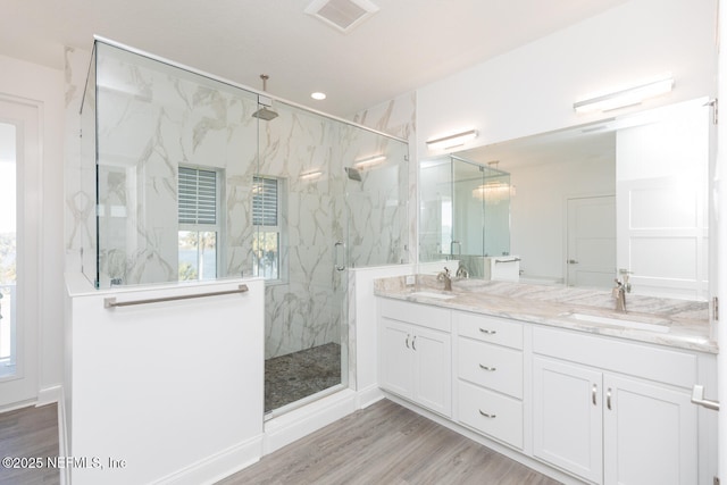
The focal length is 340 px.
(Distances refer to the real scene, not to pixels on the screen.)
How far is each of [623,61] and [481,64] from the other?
952 mm

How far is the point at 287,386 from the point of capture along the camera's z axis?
9.28 ft

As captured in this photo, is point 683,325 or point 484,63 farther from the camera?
point 484,63

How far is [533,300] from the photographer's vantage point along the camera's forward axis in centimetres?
244

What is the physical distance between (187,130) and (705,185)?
281 centimetres

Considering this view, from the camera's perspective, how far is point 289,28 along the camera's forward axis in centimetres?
221

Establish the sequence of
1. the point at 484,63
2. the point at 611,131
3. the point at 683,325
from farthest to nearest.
the point at 484,63 > the point at 611,131 > the point at 683,325

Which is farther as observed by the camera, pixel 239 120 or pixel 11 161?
pixel 11 161

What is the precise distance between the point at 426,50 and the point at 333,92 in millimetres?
1016

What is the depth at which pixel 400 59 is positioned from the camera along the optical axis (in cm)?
261

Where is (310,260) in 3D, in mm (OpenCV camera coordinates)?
(-514, 177, 3328)

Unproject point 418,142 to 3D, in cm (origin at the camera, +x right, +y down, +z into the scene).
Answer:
(50, -91, 313)

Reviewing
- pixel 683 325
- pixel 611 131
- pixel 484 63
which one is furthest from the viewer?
pixel 484 63

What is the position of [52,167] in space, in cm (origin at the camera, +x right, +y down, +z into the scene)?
(-251, -61, 277)

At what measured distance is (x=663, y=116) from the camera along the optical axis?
1897 mm

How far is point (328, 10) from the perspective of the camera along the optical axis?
203 centimetres

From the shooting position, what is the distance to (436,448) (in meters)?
2.17

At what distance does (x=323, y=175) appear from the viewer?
10.7ft

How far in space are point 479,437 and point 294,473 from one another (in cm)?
118

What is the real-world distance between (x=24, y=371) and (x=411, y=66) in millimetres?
3936

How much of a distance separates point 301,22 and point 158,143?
1.15m

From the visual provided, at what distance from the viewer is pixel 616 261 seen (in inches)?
82.7

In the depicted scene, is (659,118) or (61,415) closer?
(659,118)
